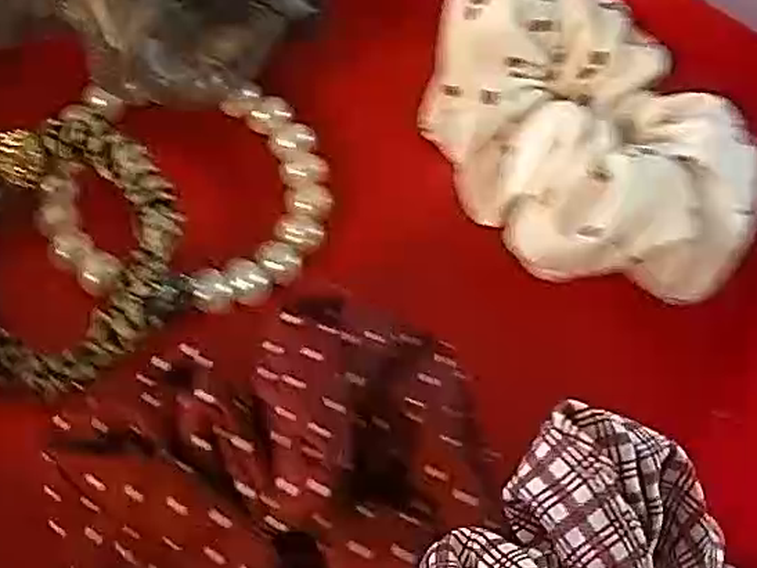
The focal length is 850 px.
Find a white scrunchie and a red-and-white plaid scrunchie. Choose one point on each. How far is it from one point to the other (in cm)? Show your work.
White scrunchie: at (599, 130), depth ~ 20.2 cm
Red-and-white plaid scrunchie: at (627, 546), depth ~ 11.4 cm
Offset in the image plane ~ 8.5 cm
Depth offset = 20.2 - 11.4 = 8.8 cm
Total distance = sqrt(offset in the image plane**2 + depth offset**2) = sqrt(8.5**2 + 8.8**2) = 12.2 cm
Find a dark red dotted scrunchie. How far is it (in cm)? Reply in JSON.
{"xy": [253, 491], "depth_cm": 14.2}
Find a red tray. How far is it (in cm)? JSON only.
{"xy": [724, 352], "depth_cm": 22.3}
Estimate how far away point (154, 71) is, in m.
0.166
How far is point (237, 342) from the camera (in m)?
0.175
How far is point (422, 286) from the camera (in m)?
0.199
